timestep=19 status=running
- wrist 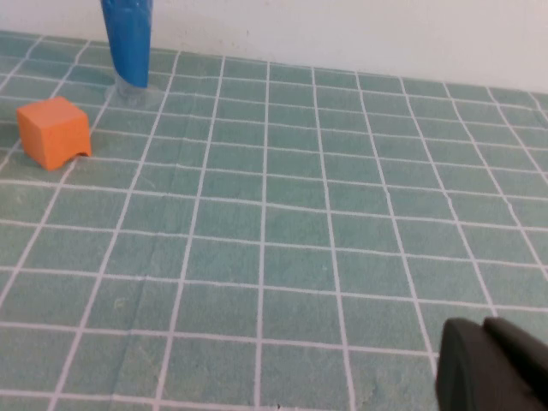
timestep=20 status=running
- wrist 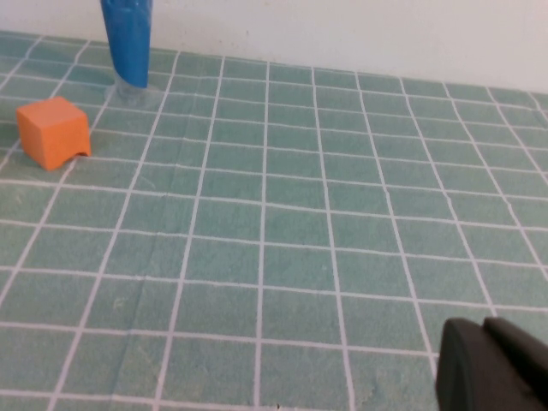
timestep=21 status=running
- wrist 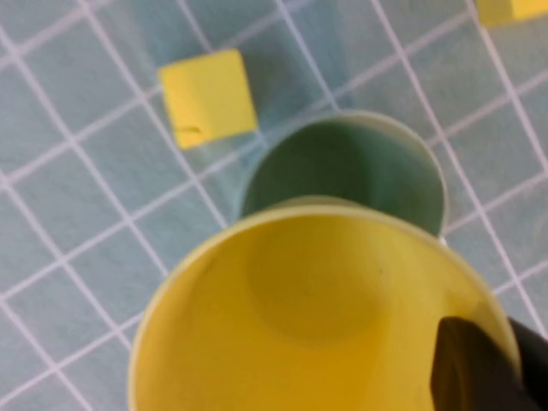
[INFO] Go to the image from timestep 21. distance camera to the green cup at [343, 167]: 26.7 centimeters.
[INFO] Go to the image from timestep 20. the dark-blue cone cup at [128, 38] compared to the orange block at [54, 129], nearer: The orange block.
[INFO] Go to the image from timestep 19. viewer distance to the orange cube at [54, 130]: 36.9 centimeters.
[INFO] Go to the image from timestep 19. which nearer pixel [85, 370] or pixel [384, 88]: Pixel [85, 370].
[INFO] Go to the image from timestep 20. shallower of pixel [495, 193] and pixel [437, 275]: Pixel [437, 275].
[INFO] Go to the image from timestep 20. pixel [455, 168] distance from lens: 46.1 centimeters.
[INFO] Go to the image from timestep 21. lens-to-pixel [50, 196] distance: 26.3 centimeters.
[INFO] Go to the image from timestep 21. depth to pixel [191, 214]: 27.1 centimeters.
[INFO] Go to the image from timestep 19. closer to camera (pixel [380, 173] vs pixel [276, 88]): Pixel [380, 173].
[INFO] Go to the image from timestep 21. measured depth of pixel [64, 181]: 26.2 centimeters.
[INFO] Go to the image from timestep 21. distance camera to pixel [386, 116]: 26.2 centimeters.
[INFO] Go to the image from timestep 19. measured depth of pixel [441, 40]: 56.3 centimeters.
